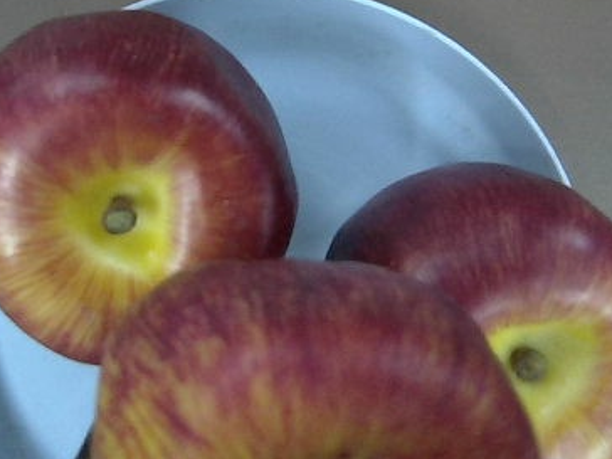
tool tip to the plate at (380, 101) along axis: 2.4 in
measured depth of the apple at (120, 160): 5.9 in
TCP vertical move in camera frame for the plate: up
